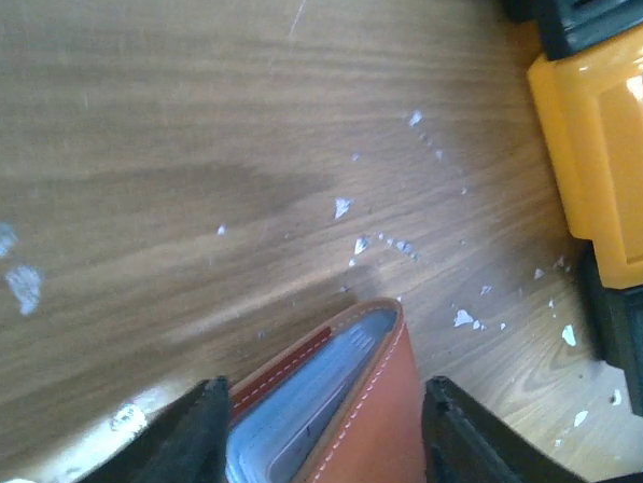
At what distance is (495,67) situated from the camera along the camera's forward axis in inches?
6.95

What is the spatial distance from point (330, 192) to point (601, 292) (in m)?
0.206

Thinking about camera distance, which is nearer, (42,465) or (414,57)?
(42,465)

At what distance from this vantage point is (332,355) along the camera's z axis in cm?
12.7

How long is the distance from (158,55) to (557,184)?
201mm

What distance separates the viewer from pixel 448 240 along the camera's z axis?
0.552 ft

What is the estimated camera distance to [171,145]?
0.328ft

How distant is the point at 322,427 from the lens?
10.9 centimetres

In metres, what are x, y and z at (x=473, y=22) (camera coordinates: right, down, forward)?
(0.059, -0.085, 0.165)

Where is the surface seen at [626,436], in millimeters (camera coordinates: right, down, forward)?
(254, 162, 344)

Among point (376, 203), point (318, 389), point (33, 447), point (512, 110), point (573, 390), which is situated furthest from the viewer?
point (573, 390)

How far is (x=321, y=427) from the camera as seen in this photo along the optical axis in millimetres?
109

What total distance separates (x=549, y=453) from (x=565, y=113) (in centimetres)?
20.3

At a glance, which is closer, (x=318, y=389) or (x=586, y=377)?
(x=318, y=389)

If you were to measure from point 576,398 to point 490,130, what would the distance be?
0.649ft

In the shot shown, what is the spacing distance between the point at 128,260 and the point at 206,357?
3.3 centimetres

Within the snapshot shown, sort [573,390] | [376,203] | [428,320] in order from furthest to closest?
[573,390] → [428,320] → [376,203]

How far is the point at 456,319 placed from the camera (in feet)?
0.581

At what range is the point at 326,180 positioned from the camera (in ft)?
0.423

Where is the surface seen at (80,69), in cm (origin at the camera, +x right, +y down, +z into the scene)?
(-5.0, -3.5, 8.7)

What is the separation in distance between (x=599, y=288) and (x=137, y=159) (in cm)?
26.0

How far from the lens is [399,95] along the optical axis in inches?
5.67

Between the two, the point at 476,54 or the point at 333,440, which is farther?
the point at 476,54
